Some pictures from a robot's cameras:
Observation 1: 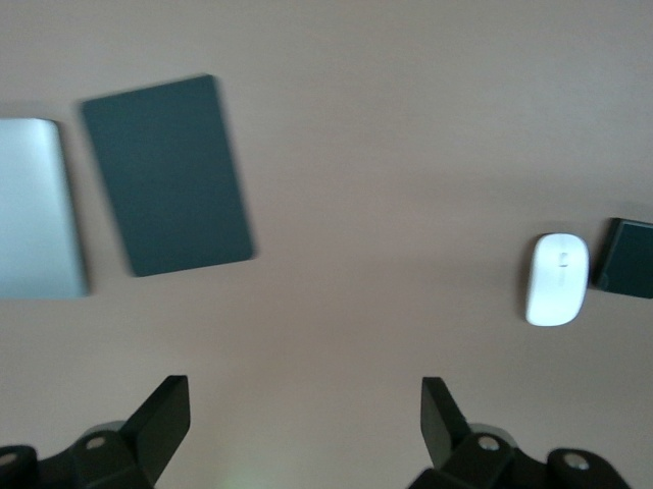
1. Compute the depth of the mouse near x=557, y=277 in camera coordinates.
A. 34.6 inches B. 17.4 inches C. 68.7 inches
B
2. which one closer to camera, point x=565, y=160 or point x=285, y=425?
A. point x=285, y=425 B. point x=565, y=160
B
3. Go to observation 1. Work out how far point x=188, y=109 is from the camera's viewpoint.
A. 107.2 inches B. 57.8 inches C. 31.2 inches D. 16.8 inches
D
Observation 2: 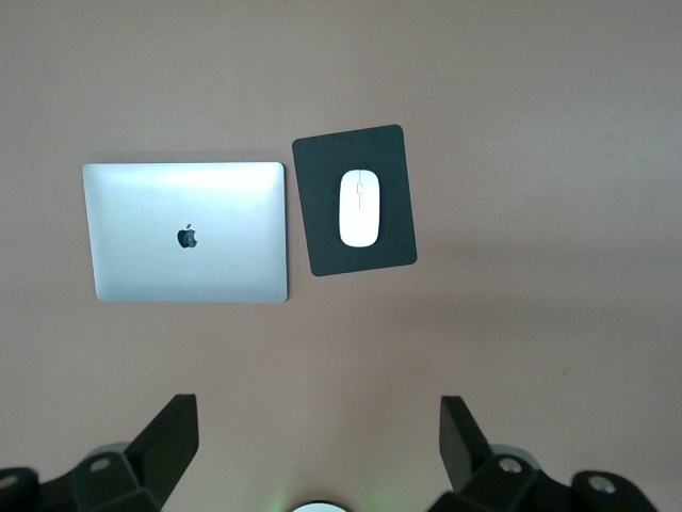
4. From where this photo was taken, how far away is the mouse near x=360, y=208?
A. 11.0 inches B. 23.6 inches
B
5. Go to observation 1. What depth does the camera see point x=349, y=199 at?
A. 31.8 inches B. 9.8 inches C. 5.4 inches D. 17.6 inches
D
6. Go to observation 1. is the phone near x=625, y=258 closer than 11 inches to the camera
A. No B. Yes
A
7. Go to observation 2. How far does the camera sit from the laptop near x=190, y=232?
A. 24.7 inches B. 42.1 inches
A
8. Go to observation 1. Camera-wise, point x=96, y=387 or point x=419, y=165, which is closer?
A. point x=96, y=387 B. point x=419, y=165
B
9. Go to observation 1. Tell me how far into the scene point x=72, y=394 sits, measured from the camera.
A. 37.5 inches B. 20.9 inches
B
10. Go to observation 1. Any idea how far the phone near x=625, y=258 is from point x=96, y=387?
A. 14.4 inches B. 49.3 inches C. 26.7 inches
C
